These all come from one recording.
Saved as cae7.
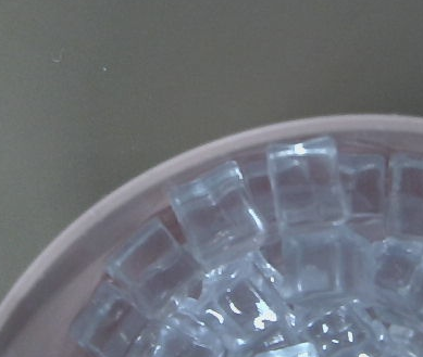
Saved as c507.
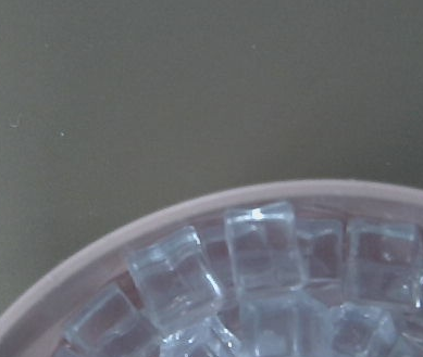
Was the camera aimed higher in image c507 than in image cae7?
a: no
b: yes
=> b: yes
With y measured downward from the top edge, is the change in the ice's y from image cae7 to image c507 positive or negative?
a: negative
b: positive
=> b: positive
